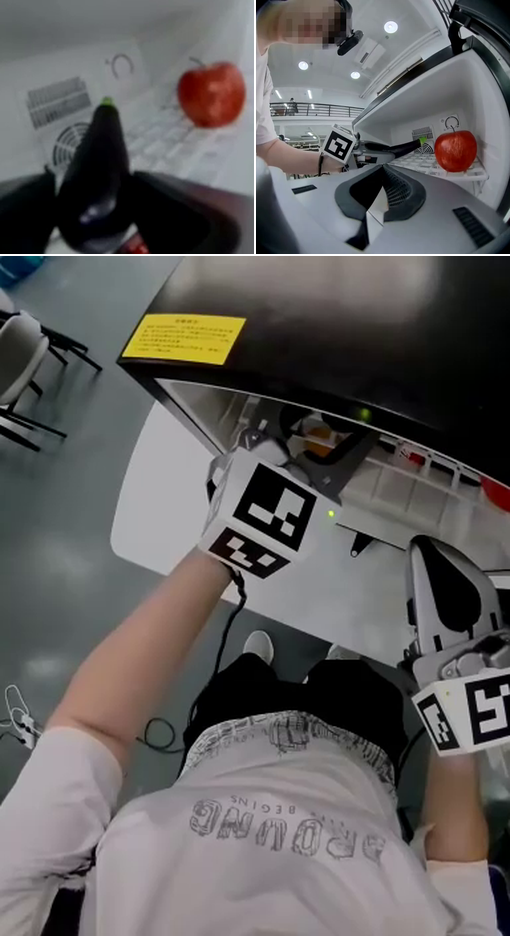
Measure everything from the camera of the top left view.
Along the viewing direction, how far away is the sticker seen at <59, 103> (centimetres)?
22.3 centimetres
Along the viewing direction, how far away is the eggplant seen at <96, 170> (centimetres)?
10.1 centimetres
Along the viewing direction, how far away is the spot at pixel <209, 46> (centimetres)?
23.5 centimetres
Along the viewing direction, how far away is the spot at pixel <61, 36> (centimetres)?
15.2 centimetres
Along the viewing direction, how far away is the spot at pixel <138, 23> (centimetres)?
21.6 centimetres
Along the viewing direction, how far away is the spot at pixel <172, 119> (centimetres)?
28.0 centimetres
